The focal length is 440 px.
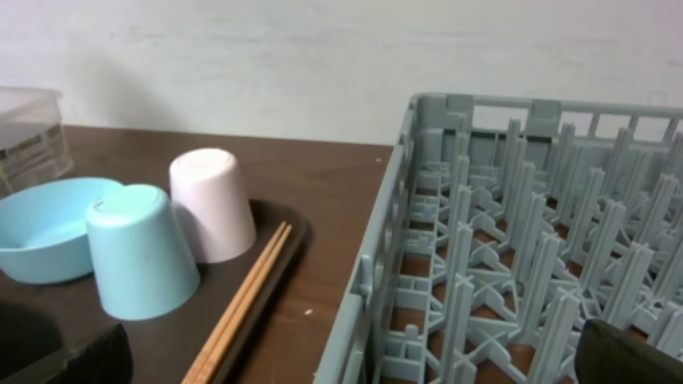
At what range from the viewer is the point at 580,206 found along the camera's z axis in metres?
0.379

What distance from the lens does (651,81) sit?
51.3cm

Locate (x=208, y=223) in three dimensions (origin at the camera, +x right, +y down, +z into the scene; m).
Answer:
(-0.112, 0.027, 0.371)

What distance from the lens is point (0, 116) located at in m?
0.453

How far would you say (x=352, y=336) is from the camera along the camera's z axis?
0.191 meters

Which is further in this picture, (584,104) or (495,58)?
(495,58)

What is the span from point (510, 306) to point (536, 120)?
242 millimetres

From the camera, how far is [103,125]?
2.318 ft

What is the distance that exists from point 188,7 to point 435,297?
0.502 metres

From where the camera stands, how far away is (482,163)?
52.0cm

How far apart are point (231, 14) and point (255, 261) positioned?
14.20 inches

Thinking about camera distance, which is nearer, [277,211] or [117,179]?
[277,211]

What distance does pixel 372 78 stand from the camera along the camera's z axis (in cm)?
58.2

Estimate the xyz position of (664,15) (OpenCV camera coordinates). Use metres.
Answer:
(0.365, -0.199, 0.478)

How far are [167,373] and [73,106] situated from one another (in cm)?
57.7

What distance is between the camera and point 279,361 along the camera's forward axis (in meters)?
0.296

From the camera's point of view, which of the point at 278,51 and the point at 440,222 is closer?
the point at 440,222

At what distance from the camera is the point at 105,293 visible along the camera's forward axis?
0.325 metres

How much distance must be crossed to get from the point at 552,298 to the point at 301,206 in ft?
0.865

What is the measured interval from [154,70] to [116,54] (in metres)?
0.061

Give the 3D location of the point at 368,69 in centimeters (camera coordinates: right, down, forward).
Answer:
(3.6, -16.2, 57.8)

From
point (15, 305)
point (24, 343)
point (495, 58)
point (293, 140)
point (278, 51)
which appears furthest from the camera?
point (293, 140)

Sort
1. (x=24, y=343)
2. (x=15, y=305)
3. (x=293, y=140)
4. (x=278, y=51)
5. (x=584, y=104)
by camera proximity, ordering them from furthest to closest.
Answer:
(x=293, y=140) > (x=278, y=51) > (x=584, y=104) > (x=15, y=305) > (x=24, y=343)
